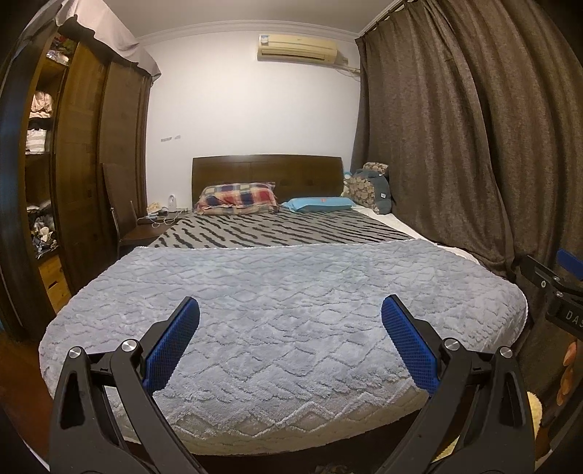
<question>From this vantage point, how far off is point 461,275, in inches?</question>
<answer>25.0</answer>
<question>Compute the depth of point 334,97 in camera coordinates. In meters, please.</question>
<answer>1.979</answer>
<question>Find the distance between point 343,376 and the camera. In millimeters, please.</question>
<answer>322</answer>
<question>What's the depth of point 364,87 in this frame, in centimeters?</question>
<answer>184.1</answer>
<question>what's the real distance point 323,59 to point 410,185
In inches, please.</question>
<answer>62.3</answer>
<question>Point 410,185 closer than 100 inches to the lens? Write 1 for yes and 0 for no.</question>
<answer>1</answer>
